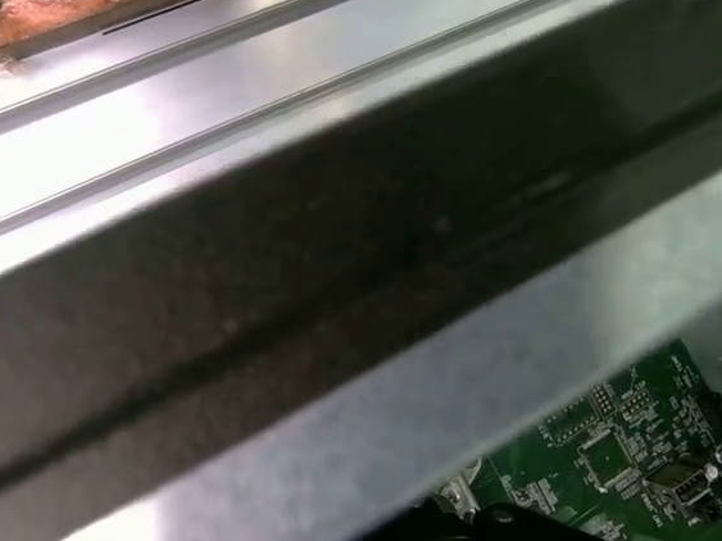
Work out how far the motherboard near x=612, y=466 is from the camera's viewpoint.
I'd estimate 7.3in.
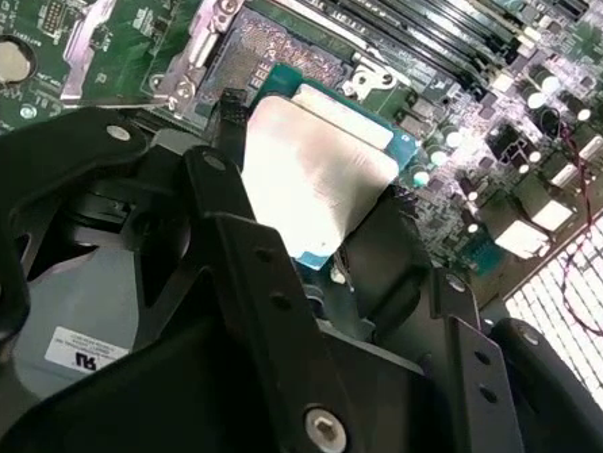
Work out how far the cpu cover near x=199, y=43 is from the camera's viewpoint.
I'd estimate 9.3in.
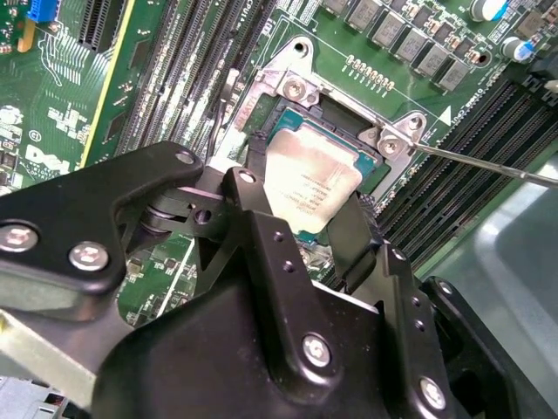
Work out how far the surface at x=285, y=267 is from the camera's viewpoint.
I'd estimate 3.0in.
